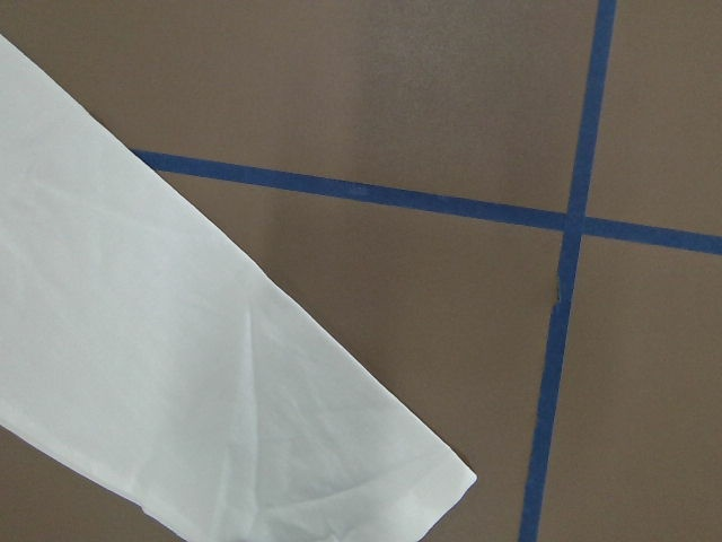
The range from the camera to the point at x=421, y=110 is 295mm.
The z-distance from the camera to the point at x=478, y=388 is 288mm.
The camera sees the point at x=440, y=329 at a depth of 290mm.
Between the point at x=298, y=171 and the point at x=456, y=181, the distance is 90mm.
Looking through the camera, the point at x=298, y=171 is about 297mm away.
